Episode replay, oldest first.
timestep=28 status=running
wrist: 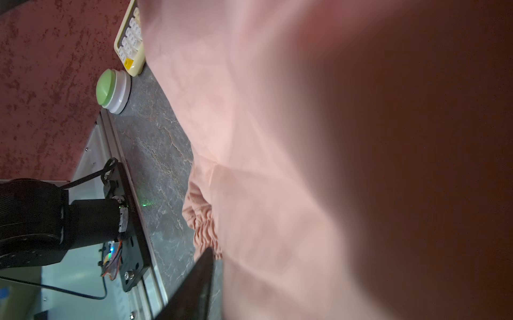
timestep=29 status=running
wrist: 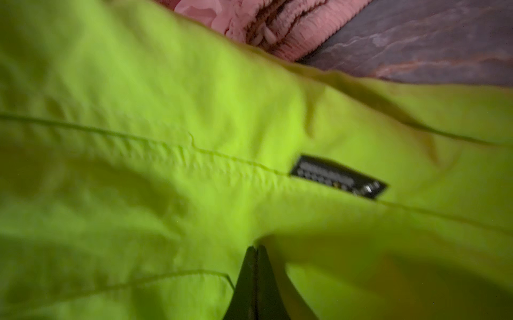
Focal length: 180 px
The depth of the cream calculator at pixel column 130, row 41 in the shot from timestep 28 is 13.2 inches.
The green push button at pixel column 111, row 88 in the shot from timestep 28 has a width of 2.8 inches.
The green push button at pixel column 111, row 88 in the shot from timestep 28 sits 13.8 inches from the camera.
